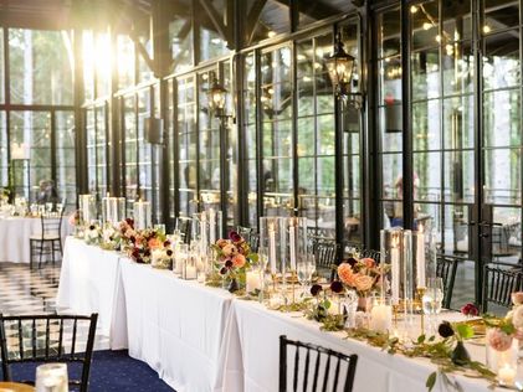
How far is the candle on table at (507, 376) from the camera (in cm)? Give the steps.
Edge pixels: (506, 363), (506, 386)
Real size ≈ 7.4 cm
Size in pixels = 386 - 363 = 23 px
Focal length ≈ 780 px
Depth = focal length × real size / size in pixels = 780 × 7.4 / 23 = 251.0 cm
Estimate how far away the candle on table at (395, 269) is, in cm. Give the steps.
Edge pixels: (395, 241), (395, 305)
Real size ≈ 26.3 cm
Size in pixels = 305 - 241 = 64 px
Depth = focal length × real size / size in pixels = 780 × 26.3 / 64 = 320.5 cm
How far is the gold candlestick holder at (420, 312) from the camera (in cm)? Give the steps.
Edge pixels: (420, 288), (419, 333)
Real size ≈ 18.9 cm
Size in pixels = √((420 - 419)² + (333 - 288)²) = 45 px
Depth = focal length × real size / size in pixels = 780 × 18.9 / 45 = 327.6 cm
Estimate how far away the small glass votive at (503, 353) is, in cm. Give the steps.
Edge pixels: (502, 331), (502, 385)
Real size ≈ 17.9 cm
Size in pixels = 385 - 331 = 54 px
Depth = focal length × real size / size in pixels = 780 × 17.9 / 54 = 258.6 cm
